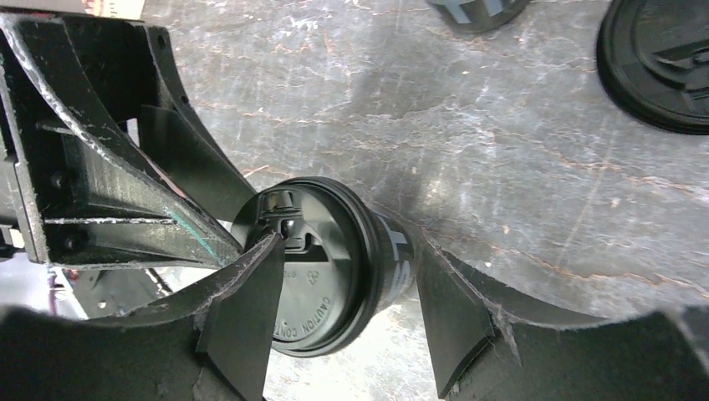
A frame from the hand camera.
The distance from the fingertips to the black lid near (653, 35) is 7.0 inches.
